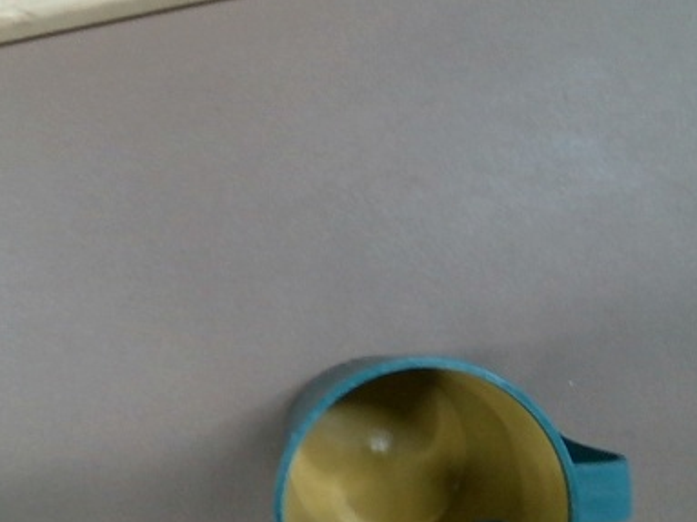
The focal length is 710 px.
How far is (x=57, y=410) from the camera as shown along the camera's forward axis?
0.892ft

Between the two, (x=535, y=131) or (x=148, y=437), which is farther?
(x=535, y=131)

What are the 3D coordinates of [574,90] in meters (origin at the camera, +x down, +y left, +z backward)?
(-0.072, -0.094, -0.302)

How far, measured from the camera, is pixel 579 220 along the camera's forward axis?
29.7 cm

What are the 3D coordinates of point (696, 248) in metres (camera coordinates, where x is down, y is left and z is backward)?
(-0.005, -0.144, -0.300)

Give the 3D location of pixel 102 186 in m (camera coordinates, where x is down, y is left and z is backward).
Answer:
(-0.030, 0.100, -0.282)

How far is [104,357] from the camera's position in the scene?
0.275 metres

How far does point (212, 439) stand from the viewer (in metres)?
0.276

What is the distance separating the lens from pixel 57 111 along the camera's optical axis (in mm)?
283

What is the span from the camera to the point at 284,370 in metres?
0.281

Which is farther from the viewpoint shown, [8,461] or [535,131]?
[535,131]

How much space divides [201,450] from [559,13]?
23.5 centimetres

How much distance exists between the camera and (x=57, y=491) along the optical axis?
0.269 m

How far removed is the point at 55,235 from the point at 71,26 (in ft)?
0.281

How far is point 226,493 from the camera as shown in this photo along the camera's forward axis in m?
0.274

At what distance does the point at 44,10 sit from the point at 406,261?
17.4cm

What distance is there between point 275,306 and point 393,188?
0.068 metres

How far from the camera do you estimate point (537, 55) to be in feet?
0.992

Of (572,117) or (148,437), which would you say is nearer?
(148,437)

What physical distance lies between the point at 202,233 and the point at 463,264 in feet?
0.350

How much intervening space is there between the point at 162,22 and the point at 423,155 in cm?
12.1
